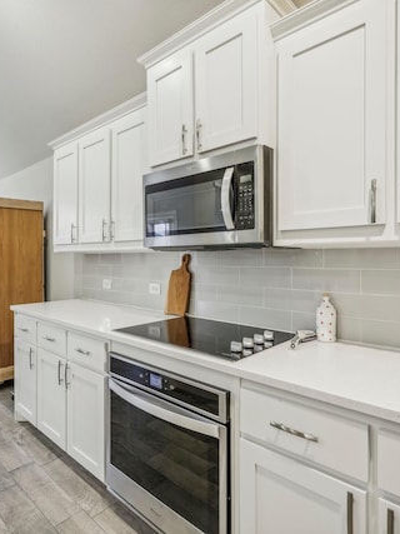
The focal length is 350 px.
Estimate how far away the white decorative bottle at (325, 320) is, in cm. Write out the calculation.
Edge pixels: (326, 293), (326, 342)
Real span ~ 23.1 cm
Span in the image = 342 - 293 = 49 px
Distance from the camera = focal length * real span / span in the image = 350 * 23.1 / 49 = 165.0 cm
